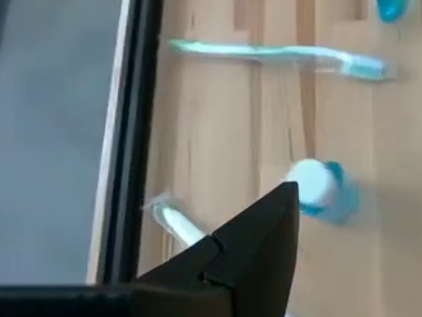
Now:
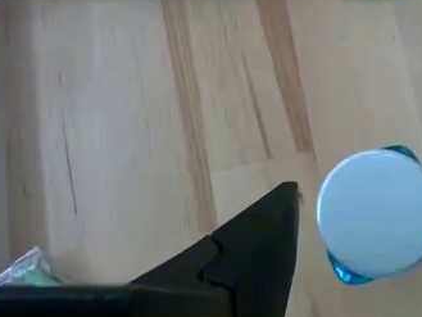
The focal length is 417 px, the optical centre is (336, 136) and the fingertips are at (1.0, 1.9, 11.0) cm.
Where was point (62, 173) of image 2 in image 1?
[185, 153]
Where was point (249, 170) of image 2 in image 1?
[280, 169]
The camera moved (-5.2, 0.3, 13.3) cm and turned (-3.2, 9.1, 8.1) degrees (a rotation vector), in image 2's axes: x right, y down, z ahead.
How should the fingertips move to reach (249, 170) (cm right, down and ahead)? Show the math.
In image 1: (280, 169)
Lens distortion: small
With the camera's turn undone = (280, 169) rotated by (3.2, -9.1, -8.1) degrees = (215, 159)
Shift in x = 215 - 249 = -34 px
Pixels from centre = 215 - 336 = -121 px
Depth = (focal length * move right - pixels from centre * move ahead) / shift = (417 * (-5.2) - (-121) * 13.3) / (-34) = (-2168.4 - (-1609.3)) / (-34) = -559.1 / (-34) = 16.4 cm
Right of the camera = (x - centre x) * depth / focal length = (249 - 336) * 16.4 / 417 = -3.4 cm
Down from the camera = (y - centre y) * depth / focal length = (170 - 136) * 16.4 / 417 = 1.3 cm
Offset = (right, down, depth) - fingertips = (-3.4, 1.3, 16.4) - (1.0, 1.9, 11.0) = (-4.4, -0.6, 5.4) cm
Is that point where the fingertips would close? no
